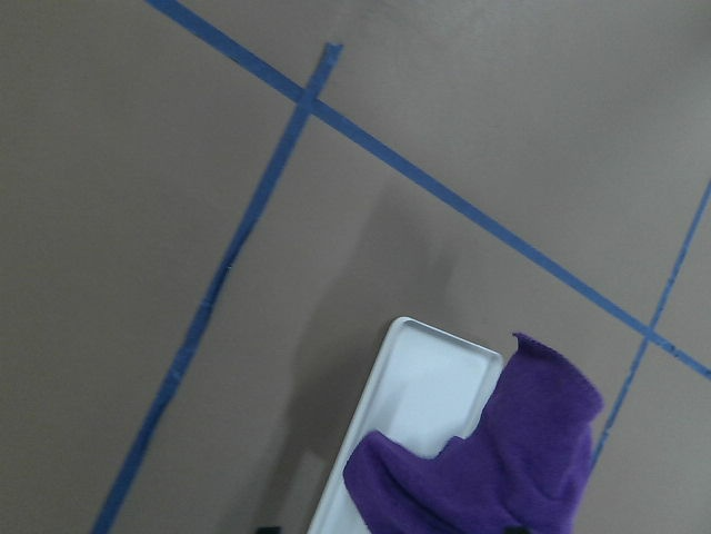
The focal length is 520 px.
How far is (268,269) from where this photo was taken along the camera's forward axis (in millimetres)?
319

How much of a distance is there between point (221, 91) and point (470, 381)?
0.275 metres

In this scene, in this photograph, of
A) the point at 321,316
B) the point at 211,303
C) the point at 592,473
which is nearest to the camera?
the point at 211,303

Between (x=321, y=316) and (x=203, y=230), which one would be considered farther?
(x=321, y=316)

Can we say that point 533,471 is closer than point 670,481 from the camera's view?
Yes

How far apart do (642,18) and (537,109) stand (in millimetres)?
140

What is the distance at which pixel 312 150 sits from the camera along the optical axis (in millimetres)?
320

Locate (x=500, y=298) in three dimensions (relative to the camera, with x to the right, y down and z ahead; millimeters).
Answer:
(115, 23, 410)

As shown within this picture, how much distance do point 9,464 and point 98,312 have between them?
0.092 metres

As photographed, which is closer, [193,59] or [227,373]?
[193,59]

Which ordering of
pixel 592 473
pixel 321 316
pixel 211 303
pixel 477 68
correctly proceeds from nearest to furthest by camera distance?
pixel 211 303, pixel 321 316, pixel 477 68, pixel 592 473

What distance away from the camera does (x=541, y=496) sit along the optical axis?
0.262 metres

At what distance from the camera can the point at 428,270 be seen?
0.374 m

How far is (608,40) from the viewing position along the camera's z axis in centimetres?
41.7

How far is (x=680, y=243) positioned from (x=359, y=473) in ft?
1.334

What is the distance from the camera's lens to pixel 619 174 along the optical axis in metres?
0.448

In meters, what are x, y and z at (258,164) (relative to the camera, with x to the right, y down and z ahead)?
(-0.058, -0.063, 0.306)

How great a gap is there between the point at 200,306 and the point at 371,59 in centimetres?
18.6

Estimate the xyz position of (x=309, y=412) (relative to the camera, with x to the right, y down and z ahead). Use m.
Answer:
(-0.031, 0.096, 0.349)

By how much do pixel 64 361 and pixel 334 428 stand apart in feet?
0.575

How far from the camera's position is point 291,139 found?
313 mm

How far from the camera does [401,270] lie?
1.193 ft

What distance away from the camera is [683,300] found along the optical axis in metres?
0.523
